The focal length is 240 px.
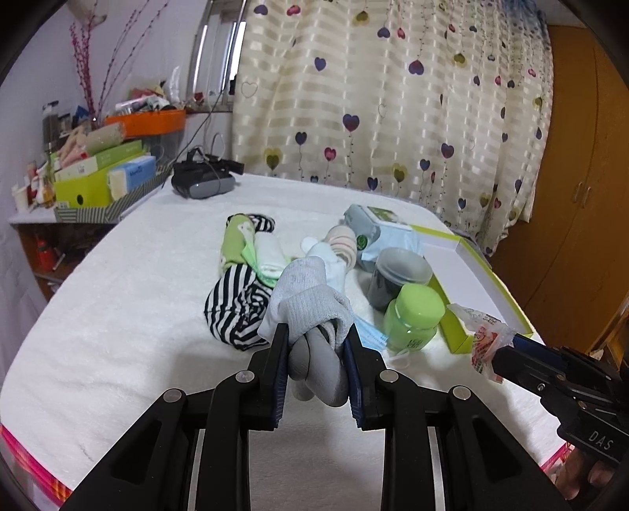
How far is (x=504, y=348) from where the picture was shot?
104mm

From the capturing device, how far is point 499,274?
955 mm

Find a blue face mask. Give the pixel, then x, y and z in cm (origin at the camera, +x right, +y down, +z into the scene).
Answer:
(372, 334), at (5.3, 6.2, 21.1)

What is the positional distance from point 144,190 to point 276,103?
469 millimetres

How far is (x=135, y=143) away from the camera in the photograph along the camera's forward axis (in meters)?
0.461

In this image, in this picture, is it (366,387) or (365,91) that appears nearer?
(366,387)

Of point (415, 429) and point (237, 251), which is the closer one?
point (415, 429)

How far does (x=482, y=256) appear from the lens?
2.585ft

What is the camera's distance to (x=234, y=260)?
0.237m

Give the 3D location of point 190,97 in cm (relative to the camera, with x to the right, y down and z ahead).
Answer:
(-45.5, -62.4, 64.5)

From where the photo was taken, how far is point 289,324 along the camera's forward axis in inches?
4.23

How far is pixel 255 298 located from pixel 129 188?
0.446m

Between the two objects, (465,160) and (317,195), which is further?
(465,160)

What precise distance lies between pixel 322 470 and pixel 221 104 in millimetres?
989

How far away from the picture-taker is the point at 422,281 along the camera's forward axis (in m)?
0.247

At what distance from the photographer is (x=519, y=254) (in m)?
0.840

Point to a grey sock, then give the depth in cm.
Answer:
(311, 303), 10.9 cm

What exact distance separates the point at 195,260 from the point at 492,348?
1.100ft

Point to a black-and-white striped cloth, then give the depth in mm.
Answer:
(232, 307), 222 mm

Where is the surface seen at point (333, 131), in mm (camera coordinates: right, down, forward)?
(68, -463, 734)

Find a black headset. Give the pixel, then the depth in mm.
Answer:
(205,181), 450 mm
